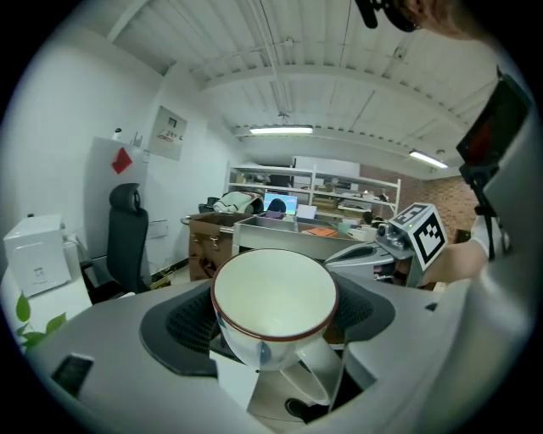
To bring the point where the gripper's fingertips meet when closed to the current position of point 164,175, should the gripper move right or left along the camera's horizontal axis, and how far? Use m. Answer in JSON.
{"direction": "left", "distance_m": 1.331}

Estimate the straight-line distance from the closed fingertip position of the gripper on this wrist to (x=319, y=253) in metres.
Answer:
0.317

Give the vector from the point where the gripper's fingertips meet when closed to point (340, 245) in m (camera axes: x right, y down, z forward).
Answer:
(0.206, 0.047, 0.263)

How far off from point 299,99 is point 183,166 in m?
2.058

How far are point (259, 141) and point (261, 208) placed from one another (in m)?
2.820

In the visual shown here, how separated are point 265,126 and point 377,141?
249.3 cm

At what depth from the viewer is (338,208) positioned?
2455 millimetres

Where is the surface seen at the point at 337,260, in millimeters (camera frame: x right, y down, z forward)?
(104, 77, 189)

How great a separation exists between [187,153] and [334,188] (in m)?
2.734

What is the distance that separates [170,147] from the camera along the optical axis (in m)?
1.226

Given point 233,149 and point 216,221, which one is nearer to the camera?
point 216,221

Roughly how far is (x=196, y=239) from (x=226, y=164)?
270.6 centimetres

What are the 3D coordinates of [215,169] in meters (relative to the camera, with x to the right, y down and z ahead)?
(-1.194, -0.920, 2.410)

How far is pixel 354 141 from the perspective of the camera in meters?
2.323

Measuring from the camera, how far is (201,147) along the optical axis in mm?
1742

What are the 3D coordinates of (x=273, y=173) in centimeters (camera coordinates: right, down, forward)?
(0.7, -104.8, 320.6)

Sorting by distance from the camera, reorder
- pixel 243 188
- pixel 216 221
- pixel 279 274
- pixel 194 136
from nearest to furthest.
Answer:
pixel 279 274 < pixel 216 221 < pixel 194 136 < pixel 243 188

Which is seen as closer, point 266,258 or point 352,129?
point 266,258

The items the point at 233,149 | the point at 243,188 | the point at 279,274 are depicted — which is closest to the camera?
the point at 279,274

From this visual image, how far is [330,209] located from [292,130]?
168.0cm

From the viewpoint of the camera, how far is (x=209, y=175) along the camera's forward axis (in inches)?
90.29

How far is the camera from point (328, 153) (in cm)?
290.5

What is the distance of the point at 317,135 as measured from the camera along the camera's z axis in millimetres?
2477

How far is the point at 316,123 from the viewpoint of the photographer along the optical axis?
2246mm

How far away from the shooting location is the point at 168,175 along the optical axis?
129.5cm

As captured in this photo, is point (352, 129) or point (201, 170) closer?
point (201, 170)

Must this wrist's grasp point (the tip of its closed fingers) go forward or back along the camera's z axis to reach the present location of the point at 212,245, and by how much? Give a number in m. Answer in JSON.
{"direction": "forward", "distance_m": 0.379}
